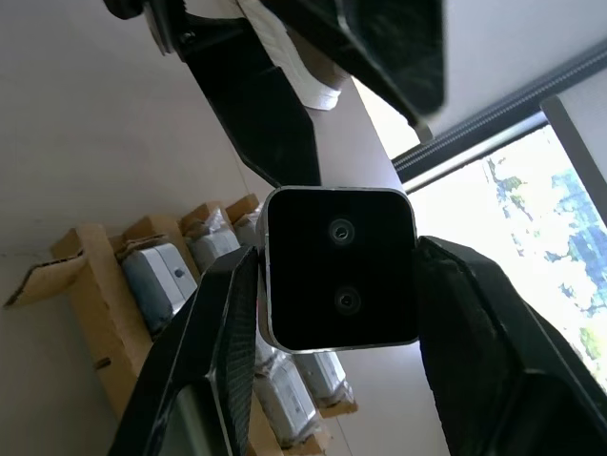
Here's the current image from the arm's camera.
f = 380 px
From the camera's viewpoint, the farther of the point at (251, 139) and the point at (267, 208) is the point at (251, 139).
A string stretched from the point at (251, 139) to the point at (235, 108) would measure 0.5 inches.
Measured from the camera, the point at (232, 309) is 3.0 inches away.
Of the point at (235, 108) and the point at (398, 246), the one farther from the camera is the point at (235, 108).
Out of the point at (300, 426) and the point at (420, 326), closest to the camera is the point at (420, 326).
